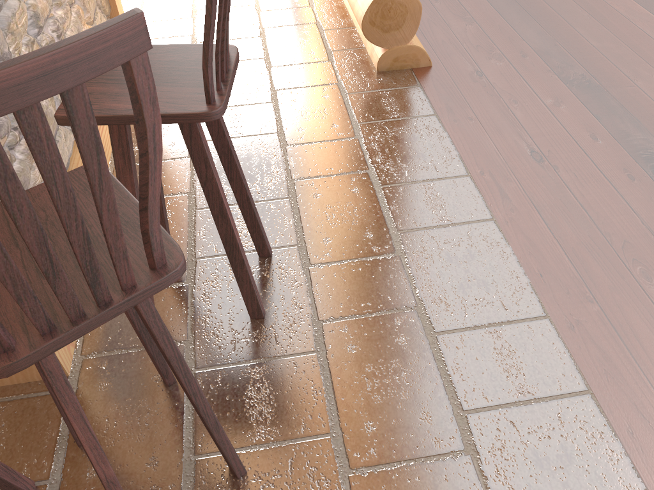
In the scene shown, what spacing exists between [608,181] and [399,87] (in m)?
1.21

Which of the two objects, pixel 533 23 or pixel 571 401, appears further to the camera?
pixel 533 23

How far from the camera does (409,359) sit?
6.16 ft

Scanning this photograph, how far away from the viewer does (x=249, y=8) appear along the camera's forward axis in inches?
156

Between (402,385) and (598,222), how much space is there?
115 centimetres

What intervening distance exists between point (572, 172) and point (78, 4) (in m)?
2.49

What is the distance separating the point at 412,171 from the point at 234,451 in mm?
1530

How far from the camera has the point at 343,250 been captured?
7.37 ft

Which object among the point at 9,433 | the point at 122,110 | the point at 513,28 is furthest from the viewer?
the point at 513,28

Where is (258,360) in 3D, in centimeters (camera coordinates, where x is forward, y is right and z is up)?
(189, -23, -39)

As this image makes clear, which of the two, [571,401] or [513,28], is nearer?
[571,401]

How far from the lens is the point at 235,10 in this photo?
3944 millimetres

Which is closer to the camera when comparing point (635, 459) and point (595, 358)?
point (635, 459)

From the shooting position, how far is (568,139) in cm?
274

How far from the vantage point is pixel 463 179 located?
254 centimetres

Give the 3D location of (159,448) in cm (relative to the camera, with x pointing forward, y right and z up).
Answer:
(168, -50, -60)

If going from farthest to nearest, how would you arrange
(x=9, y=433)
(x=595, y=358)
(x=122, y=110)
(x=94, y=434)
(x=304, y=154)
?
(x=304, y=154)
(x=595, y=358)
(x=9, y=433)
(x=122, y=110)
(x=94, y=434)

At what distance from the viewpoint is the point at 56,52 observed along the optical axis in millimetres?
631

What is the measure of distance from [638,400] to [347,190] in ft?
4.48

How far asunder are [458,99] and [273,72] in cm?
108

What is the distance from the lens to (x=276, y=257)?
223 cm

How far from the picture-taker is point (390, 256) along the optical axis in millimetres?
2215

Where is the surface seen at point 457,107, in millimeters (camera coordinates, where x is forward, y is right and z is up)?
(2969, 685, 721)
